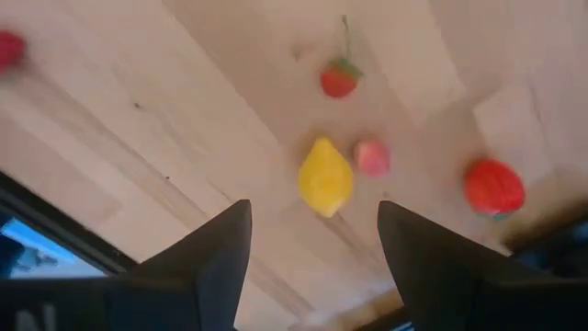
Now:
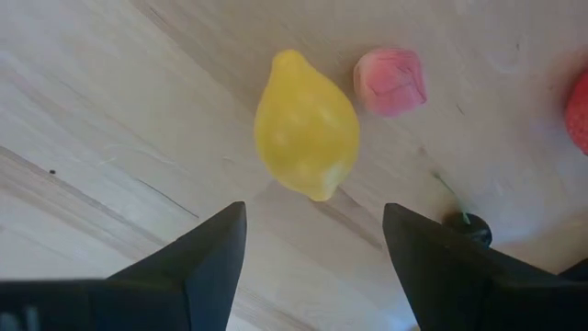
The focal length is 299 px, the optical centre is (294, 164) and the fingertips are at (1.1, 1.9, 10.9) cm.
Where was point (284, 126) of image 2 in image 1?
[316, 176]
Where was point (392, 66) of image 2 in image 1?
[375, 153]
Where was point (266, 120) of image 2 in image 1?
[307, 172]
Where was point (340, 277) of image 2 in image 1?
[326, 267]
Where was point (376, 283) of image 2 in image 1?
[348, 275]
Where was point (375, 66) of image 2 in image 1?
[366, 151]
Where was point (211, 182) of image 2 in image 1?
[259, 196]
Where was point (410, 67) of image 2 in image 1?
[383, 155]
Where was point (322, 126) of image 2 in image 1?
[337, 181]
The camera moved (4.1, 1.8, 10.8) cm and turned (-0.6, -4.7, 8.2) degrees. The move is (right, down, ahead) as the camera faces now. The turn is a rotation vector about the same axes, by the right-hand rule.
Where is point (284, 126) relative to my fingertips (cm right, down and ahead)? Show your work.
In image 1: (316, 176)
Lens distortion: small
Without the rotation = (316, 176) rotated by (0.6, 4.7, -8.2) degrees = (342, 168)
Disparity in x = 342 - 284 = 58 px
Pixels from centre = 342 - 294 = 48 px
Depth = (focal length * move right - pixels from centre * move ahead) / disparity = (299 * 4.1 - 48 * 10.8) / 58 = (1225.9 - 518.4) / 58 = 707.5 / 58 = 12.2 cm
Right of the camera = (x - centre x) * depth / focal length = (284 - 294) * 12.2 / 299 = -0.4 cm
Down from the camera = (y - centre y) * depth / focal length = (126 - 164) * 12.2 / 299 = -1.6 cm
From the fingertips = (right, down, depth) - fingertips = (-0.4, -1.6, 12.2) - (1.1, 1.9, 10.9) = (-1.5, -3.5, 1.3) cm
Between the fingers? no
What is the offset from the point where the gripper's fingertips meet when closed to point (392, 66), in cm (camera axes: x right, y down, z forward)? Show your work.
In image 1: (375, 153)
Lens distortion: small
Without the rotation = (375, 153) rotated by (0.6, 4.7, -8.2) degrees = (399, 136)
Disparity in y = 136 - 66 = 70 px
Pixels from centre = 136 - 164 = -28 px
Depth = (focal length * move down - pixels from centre * move ahead) / disparity = (299 * 1.8 - (-28) * 10.8) / 70 = (538.2 - (-302.4)) / 70 = 840.6 / 70 = 12.0 cm
Right of the camera = (x - centre x) * depth / focal length = (392 - 294) * 12.0 / 299 = 3.9 cm
Down from the camera = (y - centre y) * depth / focal length = (66 - 164) * 12.0 / 299 = -3.9 cm
From the fingertips = (right, down, depth) - fingertips = (3.9, -3.9, 12.0) - (1.1, 1.9, 10.9) = (2.8, -5.8, 1.1) cm
Between the fingers? no
